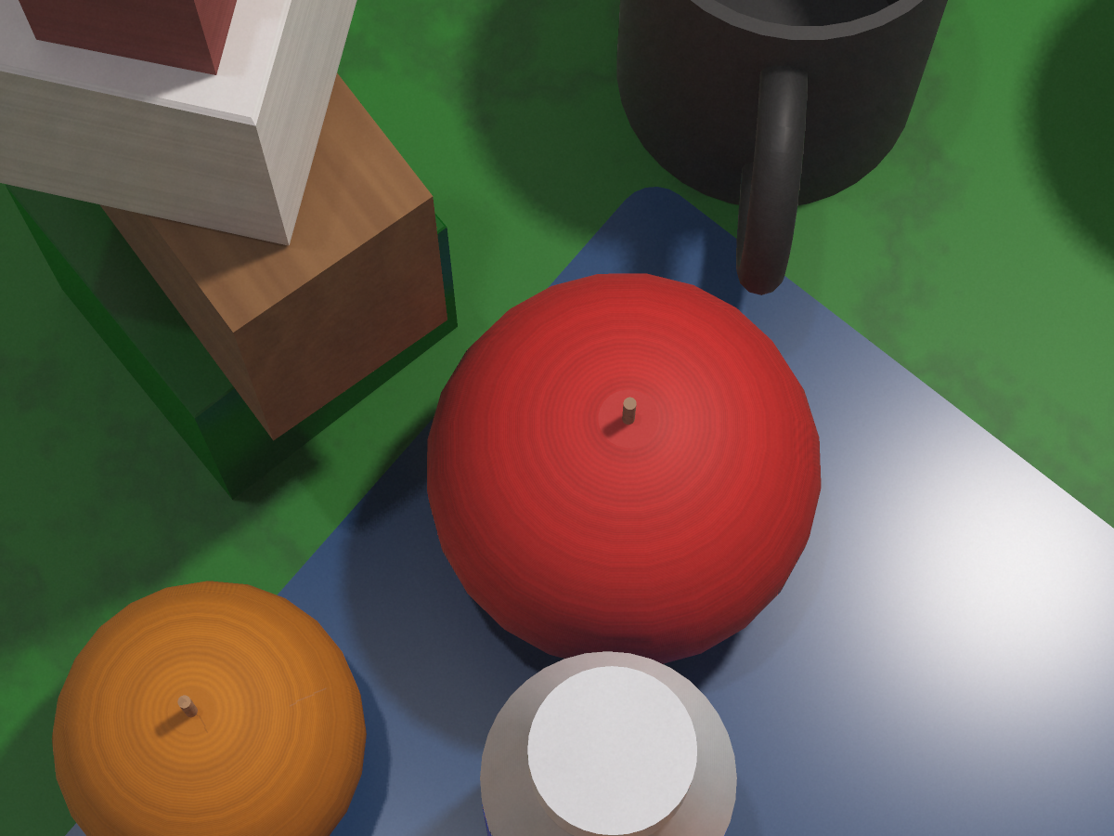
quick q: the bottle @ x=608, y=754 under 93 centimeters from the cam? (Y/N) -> Y.
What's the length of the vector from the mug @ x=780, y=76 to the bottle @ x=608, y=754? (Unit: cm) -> The distance is about 14.9 centimeters.
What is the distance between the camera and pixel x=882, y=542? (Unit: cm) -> I'd say 57.5 centimeters.
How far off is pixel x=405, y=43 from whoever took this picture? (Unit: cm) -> It's roughly 61.0 centimeters from the lens.
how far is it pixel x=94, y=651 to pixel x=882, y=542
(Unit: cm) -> About 17.6 centimeters apart.
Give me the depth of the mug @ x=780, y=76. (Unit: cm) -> 52.1 centimeters.
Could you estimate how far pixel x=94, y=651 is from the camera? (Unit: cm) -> It's roughly 51.8 centimeters from the lens.
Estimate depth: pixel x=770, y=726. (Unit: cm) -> 56.3 centimeters.
